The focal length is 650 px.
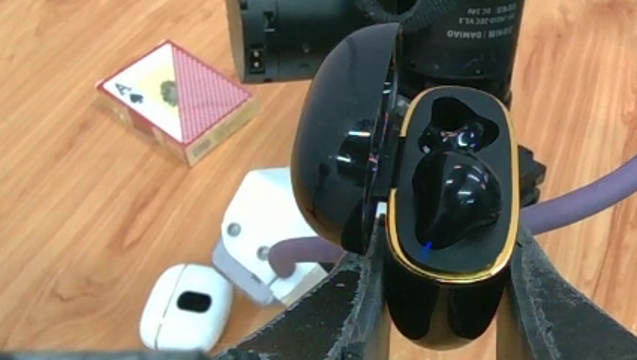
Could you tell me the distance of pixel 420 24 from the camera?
0.782 feet

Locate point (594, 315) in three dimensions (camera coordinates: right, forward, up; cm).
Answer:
(4.0, 8.9, -2.0)

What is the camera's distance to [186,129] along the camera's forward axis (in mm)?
469

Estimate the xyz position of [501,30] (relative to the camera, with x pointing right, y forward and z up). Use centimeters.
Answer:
(7.1, 24.5, 5.9)

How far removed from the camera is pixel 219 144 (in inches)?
19.12

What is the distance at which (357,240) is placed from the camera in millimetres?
107

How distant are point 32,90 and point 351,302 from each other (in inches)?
19.04

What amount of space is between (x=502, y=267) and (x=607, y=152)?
0.410 m

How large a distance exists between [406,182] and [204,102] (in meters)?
0.388

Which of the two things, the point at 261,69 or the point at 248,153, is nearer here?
the point at 261,69

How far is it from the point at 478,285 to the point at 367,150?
28 millimetres

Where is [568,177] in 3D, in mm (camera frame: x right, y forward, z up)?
(183, 453, 1)

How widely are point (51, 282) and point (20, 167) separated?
0.097 metres

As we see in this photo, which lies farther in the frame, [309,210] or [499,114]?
[499,114]

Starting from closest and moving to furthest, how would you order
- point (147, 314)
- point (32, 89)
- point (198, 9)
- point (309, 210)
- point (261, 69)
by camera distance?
1. point (309, 210)
2. point (261, 69)
3. point (147, 314)
4. point (32, 89)
5. point (198, 9)

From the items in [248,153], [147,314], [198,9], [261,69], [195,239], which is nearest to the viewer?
[261,69]

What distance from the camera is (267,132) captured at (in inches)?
19.36

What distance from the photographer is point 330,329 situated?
0.290 feet

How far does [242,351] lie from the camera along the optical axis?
0.266 ft

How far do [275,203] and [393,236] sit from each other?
0.170 meters

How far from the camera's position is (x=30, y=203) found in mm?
467

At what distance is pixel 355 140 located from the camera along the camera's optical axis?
0.338ft

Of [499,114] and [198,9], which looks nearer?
[499,114]
